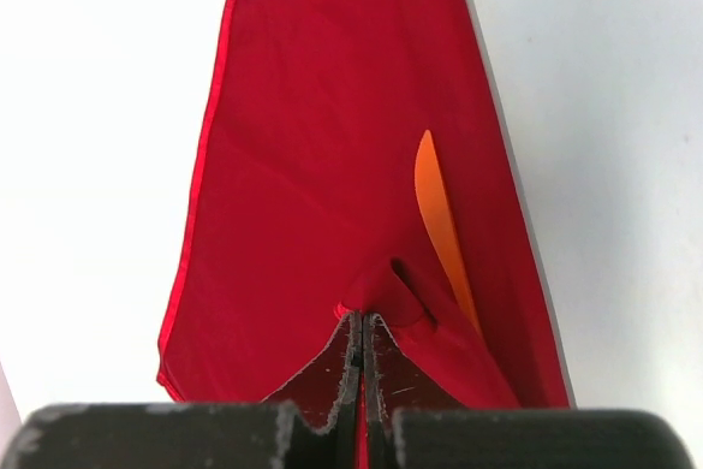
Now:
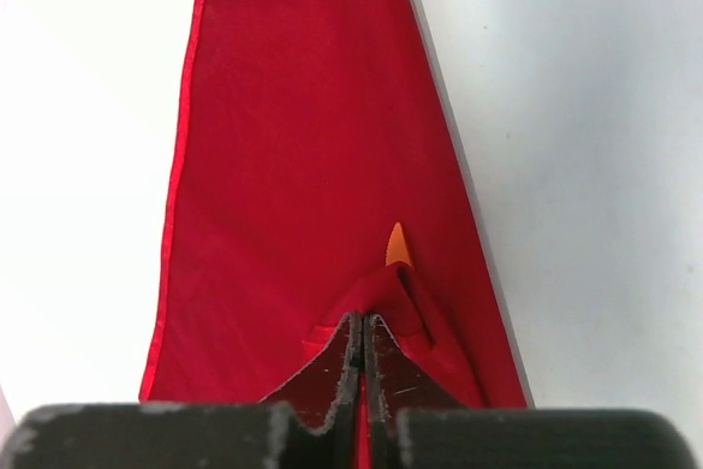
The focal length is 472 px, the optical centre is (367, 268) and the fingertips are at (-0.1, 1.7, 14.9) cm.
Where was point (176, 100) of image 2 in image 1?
[214, 37]
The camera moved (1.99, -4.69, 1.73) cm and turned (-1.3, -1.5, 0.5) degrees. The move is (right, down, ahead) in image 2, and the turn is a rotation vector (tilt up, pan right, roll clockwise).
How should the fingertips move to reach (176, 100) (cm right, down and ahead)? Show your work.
Same point in image 1: (214, 37)
Lens distortion: small
Corrected for the turn = (214, 37) rotated by (1.3, 1.5, -0.5) degrees = (224, 27)
Parallax in y = 27 - 100 = -73 px
Pixels from centre = 27 - 268 = -241 px
Depth = (focal length * move down - pixels from centre * move ahead) / parallax = (472 * (-4.69) - (-241) * 1.73) / (-73) = (-2213.68 - (-416.93)) / (-73) = -1796.75 / (-73) = 24.6 cm
Right of the camera = (x - centre x) * depth / focal length = (176 - 367) * 24.6 / 472 = -10.0 cm
Down from the camera = (y - centre y) * depth / focal length = (100 - 268) * 24.6 / 472 = -8.8 cm
From the fingertips = (right, down, depth) - fingertips = (-10.0, -8.8, 24.6) - (-0.1, 1.7, 14.9) = (-9.9, -10.5, 9.7) cm
Is that point where the fingertips would close? no
